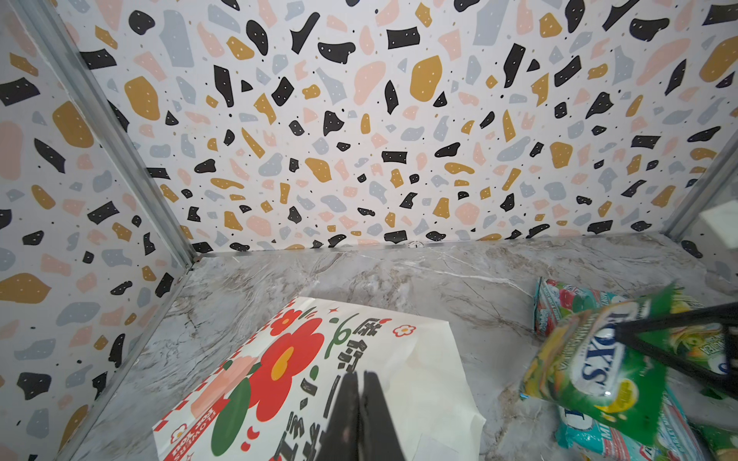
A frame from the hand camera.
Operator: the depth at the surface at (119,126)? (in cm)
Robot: 47.5
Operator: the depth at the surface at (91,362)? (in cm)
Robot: 44.4
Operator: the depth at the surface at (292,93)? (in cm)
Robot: 45.9
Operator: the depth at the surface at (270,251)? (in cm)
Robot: 65.2
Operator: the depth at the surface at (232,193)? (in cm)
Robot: 57.4
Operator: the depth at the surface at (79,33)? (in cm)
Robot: 39.7
